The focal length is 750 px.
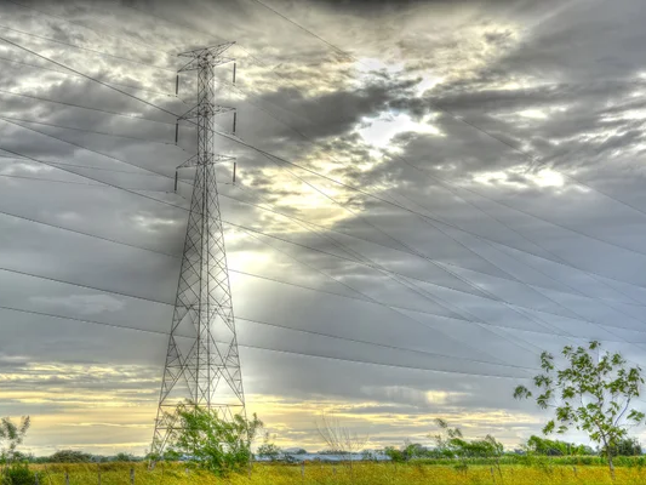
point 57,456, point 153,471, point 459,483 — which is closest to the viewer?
point 153,471

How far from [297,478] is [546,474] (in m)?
15.3

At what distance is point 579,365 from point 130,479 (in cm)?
2579

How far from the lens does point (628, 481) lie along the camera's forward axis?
3971 centimetres

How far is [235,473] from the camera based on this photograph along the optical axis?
2921 centimetres

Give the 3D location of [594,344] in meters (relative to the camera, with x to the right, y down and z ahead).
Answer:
(15.40, 5.80, 42.70)

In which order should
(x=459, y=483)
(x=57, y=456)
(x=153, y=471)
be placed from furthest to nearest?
(x=57, y=456), (x=459, y=483), (x=153, y=471)

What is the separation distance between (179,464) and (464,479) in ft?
46.2

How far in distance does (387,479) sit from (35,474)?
14302mm

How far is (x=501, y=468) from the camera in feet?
133

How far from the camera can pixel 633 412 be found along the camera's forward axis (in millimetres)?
41217

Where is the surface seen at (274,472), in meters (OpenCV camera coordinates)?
(-2.06, 9.74, 31.81)

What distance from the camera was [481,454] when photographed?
130 ft

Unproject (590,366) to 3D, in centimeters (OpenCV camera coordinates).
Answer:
(1500, 695, 4217)

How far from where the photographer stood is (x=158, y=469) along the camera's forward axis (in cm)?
2898

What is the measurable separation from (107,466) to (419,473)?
1530 cm

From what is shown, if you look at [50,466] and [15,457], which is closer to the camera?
[15,457]

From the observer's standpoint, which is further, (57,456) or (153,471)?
(57,456)

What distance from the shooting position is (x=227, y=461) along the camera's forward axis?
29.2 m

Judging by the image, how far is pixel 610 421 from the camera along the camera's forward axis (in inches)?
1605

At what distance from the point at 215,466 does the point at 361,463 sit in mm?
6976

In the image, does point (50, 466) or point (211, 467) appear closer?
point (211, 467)

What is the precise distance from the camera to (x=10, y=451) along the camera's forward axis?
31.4 metres
